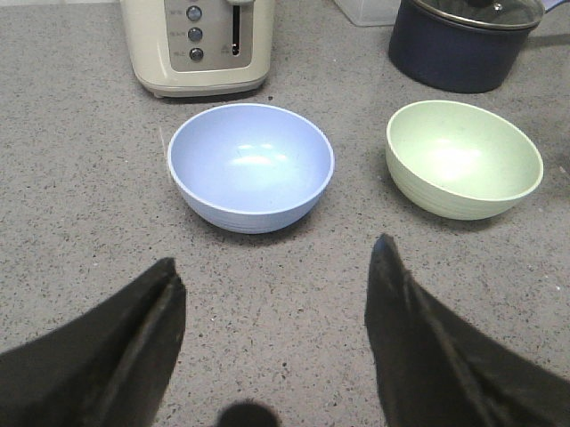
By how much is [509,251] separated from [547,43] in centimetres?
45.4

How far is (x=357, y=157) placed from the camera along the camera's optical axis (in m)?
0.445

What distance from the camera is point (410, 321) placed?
0.092m

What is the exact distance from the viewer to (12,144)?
1.358 feet

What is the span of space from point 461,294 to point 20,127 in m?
0.431

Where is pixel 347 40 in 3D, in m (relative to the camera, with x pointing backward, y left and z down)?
(-0.619, -0.088, -0.217)

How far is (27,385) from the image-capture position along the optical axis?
6.2cm

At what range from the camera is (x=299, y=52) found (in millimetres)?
585

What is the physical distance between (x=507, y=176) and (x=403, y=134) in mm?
100

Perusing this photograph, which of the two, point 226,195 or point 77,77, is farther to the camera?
point 77,77

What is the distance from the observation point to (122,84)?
496mm

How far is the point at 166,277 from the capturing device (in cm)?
10.2

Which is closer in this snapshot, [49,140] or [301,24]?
[49,140]

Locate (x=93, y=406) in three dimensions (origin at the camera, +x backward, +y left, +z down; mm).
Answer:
(-70, 31, 34)

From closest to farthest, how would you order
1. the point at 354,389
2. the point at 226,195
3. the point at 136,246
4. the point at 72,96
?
the point at 354,389 → the point at 136,246 → the point at 226,195 → the point at 72,96

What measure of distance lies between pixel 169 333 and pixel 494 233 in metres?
0.356

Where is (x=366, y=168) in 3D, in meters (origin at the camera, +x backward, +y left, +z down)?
(-0.434, -0.080, -0.025)

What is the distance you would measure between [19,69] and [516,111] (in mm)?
580

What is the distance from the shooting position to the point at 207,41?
429 mm

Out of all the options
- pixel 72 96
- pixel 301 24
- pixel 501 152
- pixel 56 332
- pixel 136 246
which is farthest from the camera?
pixel 301 24

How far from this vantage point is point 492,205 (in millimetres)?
342

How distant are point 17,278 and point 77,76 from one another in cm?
26.8
